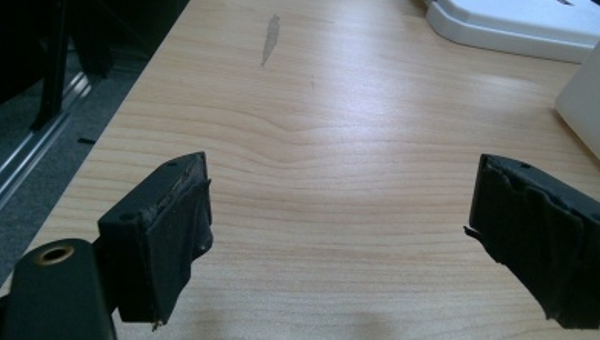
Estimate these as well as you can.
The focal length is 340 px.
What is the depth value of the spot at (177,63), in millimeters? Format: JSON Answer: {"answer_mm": 259}
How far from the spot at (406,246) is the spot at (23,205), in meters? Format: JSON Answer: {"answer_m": 1.012}
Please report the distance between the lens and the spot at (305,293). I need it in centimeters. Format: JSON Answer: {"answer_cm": 14.5}
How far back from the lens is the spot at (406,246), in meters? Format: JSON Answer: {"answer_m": 0.168}
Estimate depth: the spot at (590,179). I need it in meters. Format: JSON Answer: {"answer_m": 0.224}
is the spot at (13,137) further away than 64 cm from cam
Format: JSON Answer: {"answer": true}
